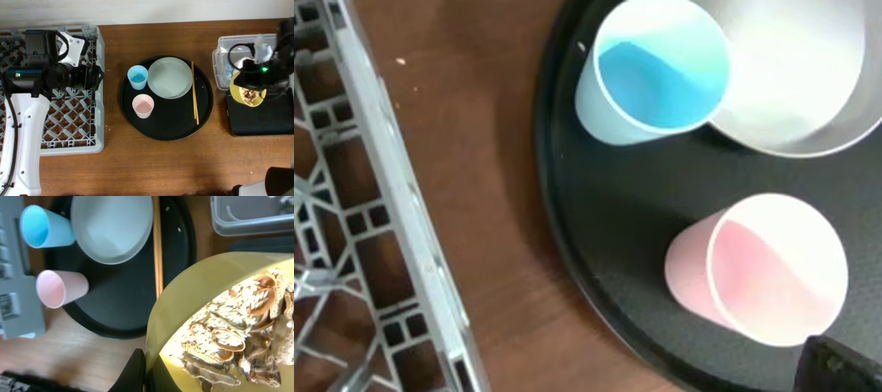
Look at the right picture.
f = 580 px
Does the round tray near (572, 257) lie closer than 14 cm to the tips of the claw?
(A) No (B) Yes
(A) No
